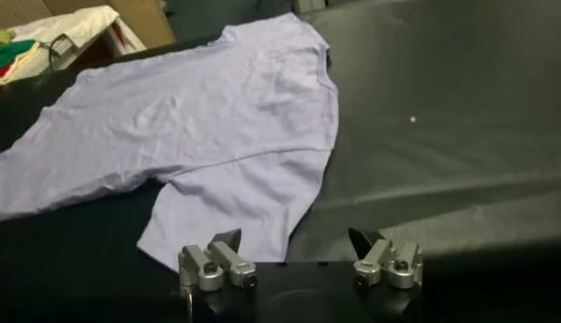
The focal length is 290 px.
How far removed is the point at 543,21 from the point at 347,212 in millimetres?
483

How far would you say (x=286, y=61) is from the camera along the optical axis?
515mm

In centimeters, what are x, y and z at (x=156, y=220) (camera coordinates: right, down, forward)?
(-13.8, 6.0, 31.5)

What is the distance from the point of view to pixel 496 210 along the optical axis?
258 millimetres

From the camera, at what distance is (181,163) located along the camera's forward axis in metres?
0.370

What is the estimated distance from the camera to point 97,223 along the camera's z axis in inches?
13.18

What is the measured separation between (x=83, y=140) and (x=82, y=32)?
0.756 m

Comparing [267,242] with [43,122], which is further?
[43,122]

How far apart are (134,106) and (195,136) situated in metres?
0.177

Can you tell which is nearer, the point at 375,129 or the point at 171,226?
the point at 171,226

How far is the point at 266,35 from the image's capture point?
1.949 feet

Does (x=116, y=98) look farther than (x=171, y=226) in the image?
Yes

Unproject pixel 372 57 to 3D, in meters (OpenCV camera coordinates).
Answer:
(0.150, -0.182, 0.481)

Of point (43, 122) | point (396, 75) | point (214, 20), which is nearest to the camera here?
point (396, 75)

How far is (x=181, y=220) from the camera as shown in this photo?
0.312 metres

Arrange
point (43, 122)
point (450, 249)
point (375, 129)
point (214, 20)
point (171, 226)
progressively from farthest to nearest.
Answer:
1. point (214, 20)
2. point (43, 122)
3. point (375, 129)
4. point (171, 226)
5. point (450, 249)

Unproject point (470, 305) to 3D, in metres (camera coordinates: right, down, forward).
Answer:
(0.140, 0.103, 0.213)

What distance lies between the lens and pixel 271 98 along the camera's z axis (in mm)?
444

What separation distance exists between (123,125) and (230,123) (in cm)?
19.0

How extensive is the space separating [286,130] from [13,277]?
34.5 centimetres

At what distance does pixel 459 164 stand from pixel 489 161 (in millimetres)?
30

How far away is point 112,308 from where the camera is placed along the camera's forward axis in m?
0.261

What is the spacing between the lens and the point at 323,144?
0.352 m
